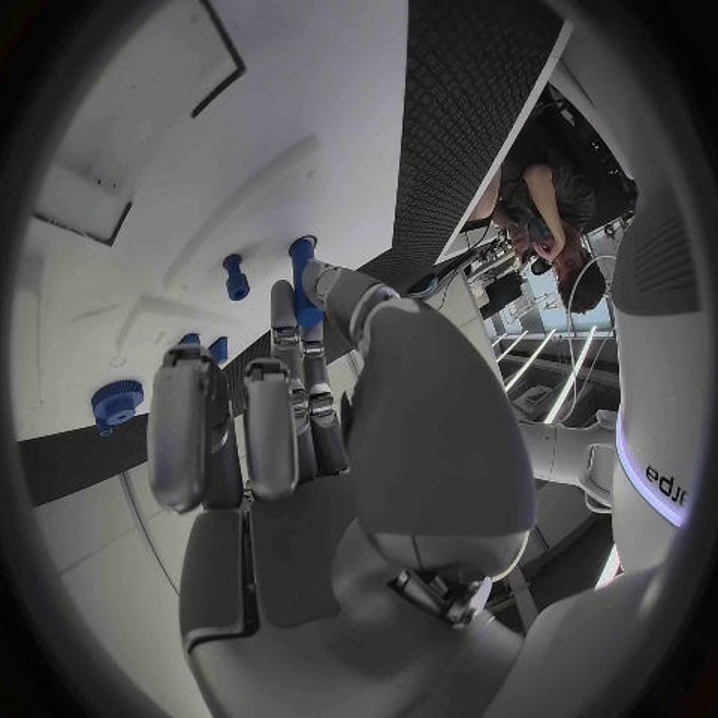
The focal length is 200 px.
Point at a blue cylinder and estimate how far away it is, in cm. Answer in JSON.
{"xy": [238, 284], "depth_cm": 10.4}
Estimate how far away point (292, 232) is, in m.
0.12
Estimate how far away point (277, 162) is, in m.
0.07
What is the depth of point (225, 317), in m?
0.16
